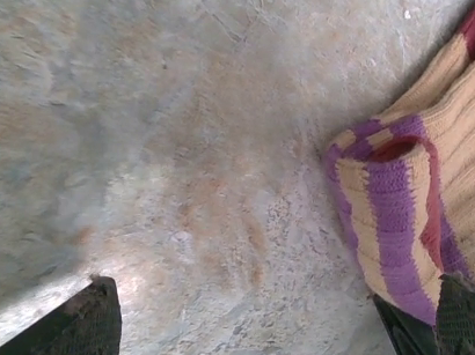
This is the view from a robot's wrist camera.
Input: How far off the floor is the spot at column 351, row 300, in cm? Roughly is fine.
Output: 0
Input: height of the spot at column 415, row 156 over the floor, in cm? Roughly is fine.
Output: 3
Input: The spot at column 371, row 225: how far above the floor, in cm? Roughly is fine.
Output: 2
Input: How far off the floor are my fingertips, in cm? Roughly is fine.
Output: 4
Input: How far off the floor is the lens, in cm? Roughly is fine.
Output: 11
